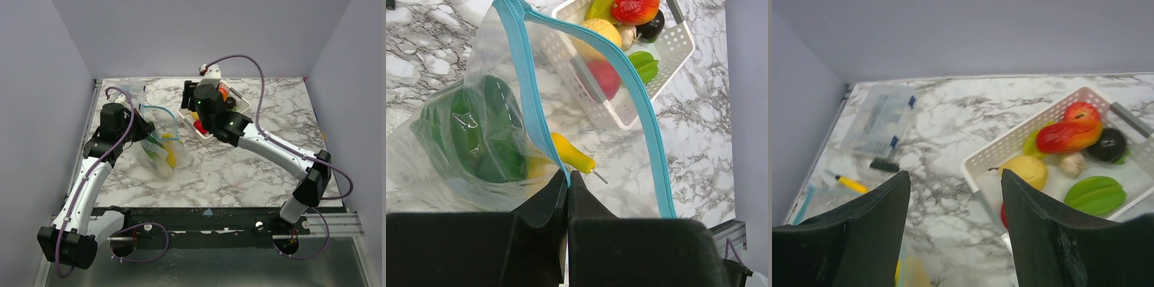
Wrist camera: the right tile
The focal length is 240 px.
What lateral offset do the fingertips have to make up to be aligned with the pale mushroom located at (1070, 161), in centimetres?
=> 19.7 to the right
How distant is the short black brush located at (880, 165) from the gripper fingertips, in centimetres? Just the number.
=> 45.0
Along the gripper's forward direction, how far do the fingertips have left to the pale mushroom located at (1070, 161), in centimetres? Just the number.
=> 16.3
